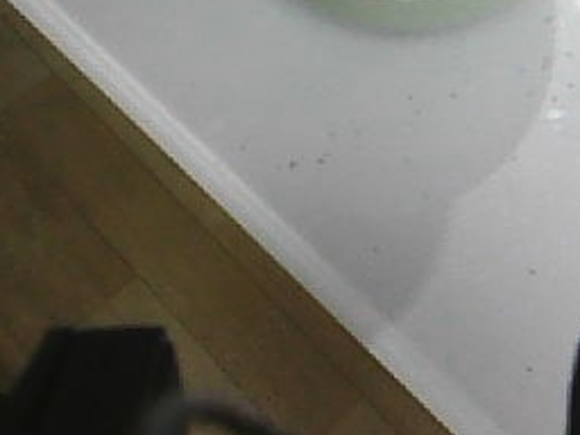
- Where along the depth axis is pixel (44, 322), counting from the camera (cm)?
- around 115.6 centimetres
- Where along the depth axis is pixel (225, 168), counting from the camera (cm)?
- around 34.8 centimetres
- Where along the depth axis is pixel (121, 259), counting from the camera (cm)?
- around 117.3 centimetres
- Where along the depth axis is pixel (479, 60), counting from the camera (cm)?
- around 35.4 centimetres
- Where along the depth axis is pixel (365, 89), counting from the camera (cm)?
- around 35.3 centimetres
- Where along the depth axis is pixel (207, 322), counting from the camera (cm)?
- around 114.3 centimetres
